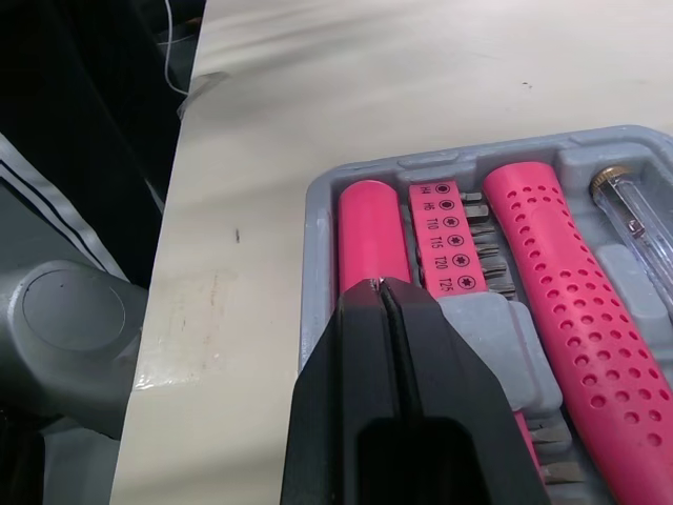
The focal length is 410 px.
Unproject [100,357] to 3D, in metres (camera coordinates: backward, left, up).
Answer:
(-0.244, 0.144, -0.060)

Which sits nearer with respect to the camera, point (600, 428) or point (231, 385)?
point (600, 428)

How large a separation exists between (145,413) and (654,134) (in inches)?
6.96

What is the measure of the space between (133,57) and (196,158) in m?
0.78

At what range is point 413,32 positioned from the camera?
23.6 centimetres

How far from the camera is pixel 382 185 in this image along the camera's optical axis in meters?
0.14

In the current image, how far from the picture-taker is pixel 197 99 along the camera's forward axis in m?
0.23

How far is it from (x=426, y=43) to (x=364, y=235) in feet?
0.50

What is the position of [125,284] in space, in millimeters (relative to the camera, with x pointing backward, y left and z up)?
(-289, 152, -20)

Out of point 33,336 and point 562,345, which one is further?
point 33,336

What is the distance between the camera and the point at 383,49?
228 millimetres

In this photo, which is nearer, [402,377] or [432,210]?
[402,377]

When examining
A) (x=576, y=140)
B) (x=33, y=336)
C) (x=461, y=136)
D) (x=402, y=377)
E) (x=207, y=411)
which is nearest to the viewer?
(x=402, y=377)

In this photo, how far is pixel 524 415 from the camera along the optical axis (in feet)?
0.30

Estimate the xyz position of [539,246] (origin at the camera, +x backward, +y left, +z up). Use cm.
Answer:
(-11.6, -5.6, 0.3)

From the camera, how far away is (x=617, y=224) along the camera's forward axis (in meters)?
0.12

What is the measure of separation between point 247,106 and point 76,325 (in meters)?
0.17

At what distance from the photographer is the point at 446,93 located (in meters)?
0.19

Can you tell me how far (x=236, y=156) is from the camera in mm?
187

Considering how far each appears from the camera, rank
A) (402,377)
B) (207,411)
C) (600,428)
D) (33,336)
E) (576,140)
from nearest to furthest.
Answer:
(402,377) < (600,428) < (207,411) < (576,140) < (33,336)

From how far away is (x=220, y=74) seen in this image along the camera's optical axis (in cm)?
24.5

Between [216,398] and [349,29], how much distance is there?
23.0 cm

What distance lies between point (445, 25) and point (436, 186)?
14.8cm
